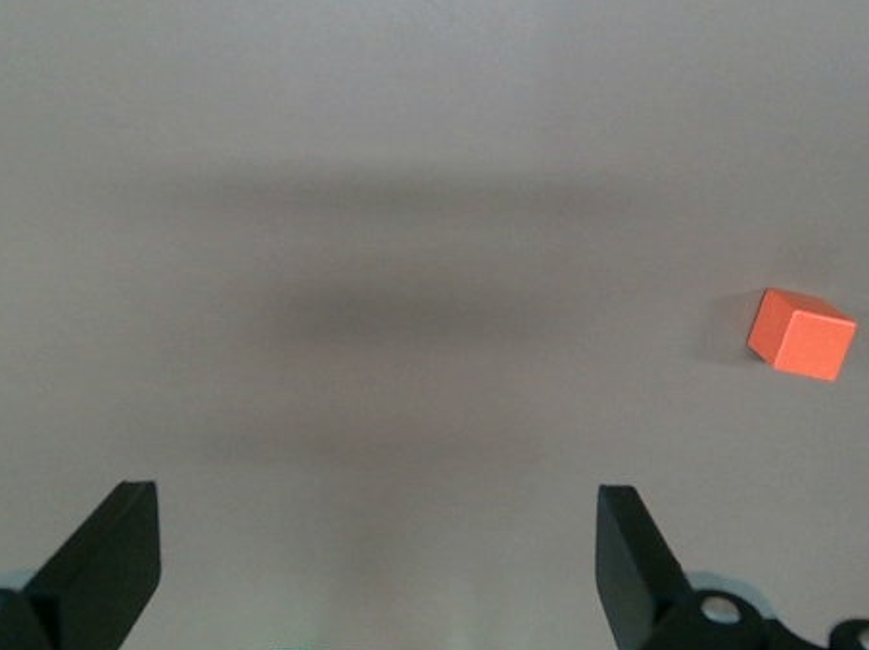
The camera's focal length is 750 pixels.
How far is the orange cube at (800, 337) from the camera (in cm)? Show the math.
True size: about 6.1 cm
Edge pixels: (789, 372), (813, 297)
Apparent size = sqrt((813 - 789)^2 + (372 - 297)^2) = 79 px
Distance = focal length * true size / apparent size = 750 * 6.1 / 79 = 57.9 cm
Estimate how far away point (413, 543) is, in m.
0.641
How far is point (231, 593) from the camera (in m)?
0.653
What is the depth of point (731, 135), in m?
0.553
